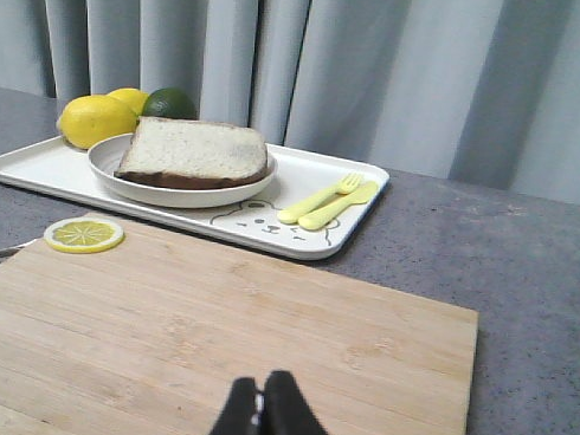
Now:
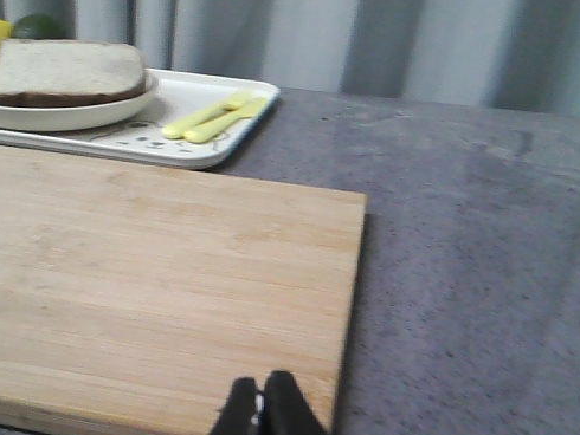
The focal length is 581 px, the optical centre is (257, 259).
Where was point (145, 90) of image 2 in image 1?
[265, 175]
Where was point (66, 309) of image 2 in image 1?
[199, 413]
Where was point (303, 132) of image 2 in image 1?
[413, 225]
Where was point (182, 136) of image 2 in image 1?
[297, 222]
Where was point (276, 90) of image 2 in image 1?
[387, 175]
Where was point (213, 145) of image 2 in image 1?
[325, 234]
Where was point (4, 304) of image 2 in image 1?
[145, 401]
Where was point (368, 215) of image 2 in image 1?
[479, 334]
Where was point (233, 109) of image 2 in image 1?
[345, 193]
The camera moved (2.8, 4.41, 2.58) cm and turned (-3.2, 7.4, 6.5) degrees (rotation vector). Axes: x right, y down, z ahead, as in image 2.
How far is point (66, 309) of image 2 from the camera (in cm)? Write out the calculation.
In image 1: (199, 413)
Lens distortion: small
Without the rotation = (199, 413) rotated by (3.2, -7.4, -6.5) degrees = (140, 391)
Shift in y = 391 - 309 = 82 px
Pixels from centre = 391 - 259 = 132 px
Depth = (focal length * move down - pixels from centre * move ahead) / shift = (581 * 4.41 - 132 * 2.58) / 82 = (2562.21 - 340.56) / 82 = 2221.65 / 82 = 27.1 cm
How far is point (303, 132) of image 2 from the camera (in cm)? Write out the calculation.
In image 1: (413, 225)
Lens distortion: small
Without the rotation = (413, 225) rotated by (3.2, -7.4, -6.5) degrees = (329, 181)
Shift in y = 181 - 132 = 49 px
Pixels from centre = 181 - 259 = -78 px
Depth = (focal length * move down - pixels from centre * move ahead) / shift = (581 * 4.41 - (-78) * 2.58) / 49 = (2562.21 - (-201.24)) / 49 = 2763.45 / 49 = 56.4 cm
